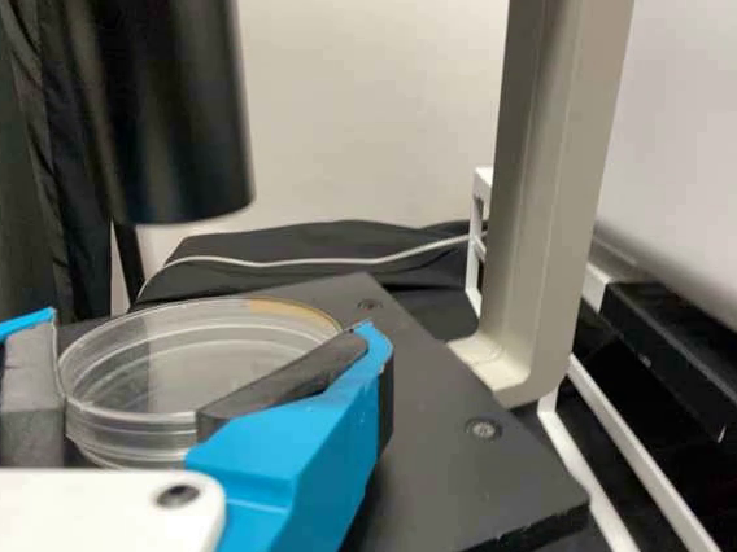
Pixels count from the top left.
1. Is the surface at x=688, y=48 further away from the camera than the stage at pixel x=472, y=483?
yep
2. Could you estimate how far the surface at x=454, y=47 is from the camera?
~33.0 inches
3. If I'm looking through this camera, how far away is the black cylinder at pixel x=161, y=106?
~5.7 inches
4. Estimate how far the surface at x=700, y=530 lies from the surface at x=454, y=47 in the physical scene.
~28.4 inches
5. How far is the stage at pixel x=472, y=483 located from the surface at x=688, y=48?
~9.0 inches
